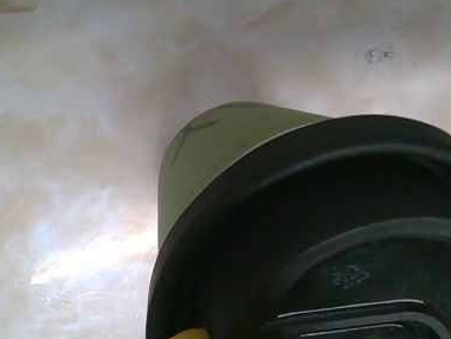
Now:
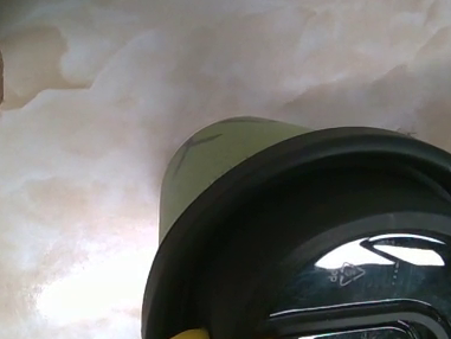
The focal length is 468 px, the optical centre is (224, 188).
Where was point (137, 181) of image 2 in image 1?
[96, 114]
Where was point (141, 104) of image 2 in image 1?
[92, 28]
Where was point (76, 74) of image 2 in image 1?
out of view
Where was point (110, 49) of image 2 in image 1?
out of view
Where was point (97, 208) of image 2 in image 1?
[55, 143]
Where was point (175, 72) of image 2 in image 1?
out of view
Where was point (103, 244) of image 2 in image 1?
[65, 183]
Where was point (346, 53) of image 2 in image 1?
out of view
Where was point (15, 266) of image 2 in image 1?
out of view
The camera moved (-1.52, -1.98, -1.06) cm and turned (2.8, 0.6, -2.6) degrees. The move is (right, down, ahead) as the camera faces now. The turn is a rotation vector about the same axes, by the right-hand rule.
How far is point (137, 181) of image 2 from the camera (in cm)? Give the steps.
In image 1: (96, 114)
Lens distortion: small
Corrected for the turn = (96, 114) rotated by (-2.8, -0.6, 2.6) degrees = (95, 131)
Shift in y = 131 − 181 = -50 px
Pixels from centre = 131 − 188 = -57 px
Depth = (focal length × move down − pixels from centre × move ahead) ÷ shift = (468 × (-1.98) − (-57) × (-1.06)) ÷ (-50) = (-926.64 − 60.42) ÷ (-50) = -987.06 ÷ (-50) = 19.7 cm
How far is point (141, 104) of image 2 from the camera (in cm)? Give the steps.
In image 1: (92, 28)
Lens distortion: small
Corrected for the turn = (92, 28) rotated by (-2.8, -0.6, 2.6) degrees = (96, 47)
Shift in y = 47 − 104 = -57 px
Pixels from centre = 47 − 188 = -141 px
Depth = (focal length × move down − pixels from centre × move ahead) ÷ shift = (468 × (-1.98) − (-141) × (-1.06)) ÷ (-57) = (-926.64 − 149.46) ÷ (-57) = -1076.1 ÷ (-57) = 18.9 cm
